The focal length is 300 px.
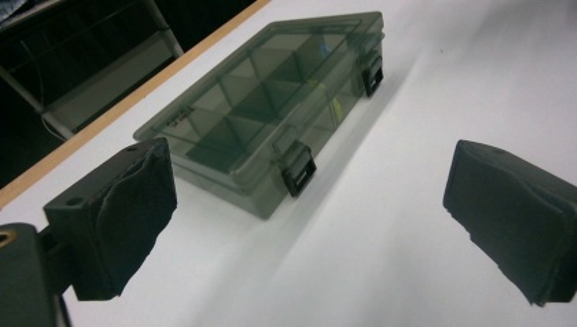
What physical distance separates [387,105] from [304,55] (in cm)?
8.8

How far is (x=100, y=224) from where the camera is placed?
64 mm

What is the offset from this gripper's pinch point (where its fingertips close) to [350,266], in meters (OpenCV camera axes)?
(0.024, 0.055, 0.051)

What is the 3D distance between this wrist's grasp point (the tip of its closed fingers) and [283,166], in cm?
7.8

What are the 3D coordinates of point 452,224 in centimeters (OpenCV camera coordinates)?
(9.1, 3.4, 16.3)

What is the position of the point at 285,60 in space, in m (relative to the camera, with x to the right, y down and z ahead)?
(-0.003, -0.093, 0.267)

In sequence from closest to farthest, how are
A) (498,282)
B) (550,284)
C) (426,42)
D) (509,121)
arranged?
1. (550,284)
2. (498,282)
3. (509,121)
4. (426,42)

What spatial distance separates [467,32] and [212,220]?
0.300m

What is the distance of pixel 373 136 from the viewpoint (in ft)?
0.746

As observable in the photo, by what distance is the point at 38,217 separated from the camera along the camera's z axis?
11.09 inches

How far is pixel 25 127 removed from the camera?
4.980ft

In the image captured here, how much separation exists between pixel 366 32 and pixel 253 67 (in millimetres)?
130

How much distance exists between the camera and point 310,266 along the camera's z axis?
16.9 cm

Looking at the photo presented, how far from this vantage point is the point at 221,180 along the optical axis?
18.3 centimetres

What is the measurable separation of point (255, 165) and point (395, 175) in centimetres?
9.4

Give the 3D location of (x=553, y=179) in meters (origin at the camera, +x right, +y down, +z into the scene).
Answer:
(0.061, 0.004, 0.067)

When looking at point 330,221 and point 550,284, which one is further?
point 330,221

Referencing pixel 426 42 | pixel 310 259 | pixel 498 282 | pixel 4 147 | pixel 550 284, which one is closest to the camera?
pixel 550 284

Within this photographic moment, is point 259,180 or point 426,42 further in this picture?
point 426,42

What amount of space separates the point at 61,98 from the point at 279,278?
5.762 ft

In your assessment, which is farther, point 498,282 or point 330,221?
point 330,221

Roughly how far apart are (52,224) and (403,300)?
0.473 feet

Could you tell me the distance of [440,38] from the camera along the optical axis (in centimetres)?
29.7

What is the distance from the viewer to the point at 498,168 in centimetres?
7.3

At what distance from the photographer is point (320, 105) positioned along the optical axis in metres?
0.212

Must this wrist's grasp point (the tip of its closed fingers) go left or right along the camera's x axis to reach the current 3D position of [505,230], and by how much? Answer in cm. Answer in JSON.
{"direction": "right", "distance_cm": 4.3}

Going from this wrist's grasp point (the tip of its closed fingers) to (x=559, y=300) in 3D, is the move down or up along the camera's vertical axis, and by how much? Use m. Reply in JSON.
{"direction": "down", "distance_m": 0.027}
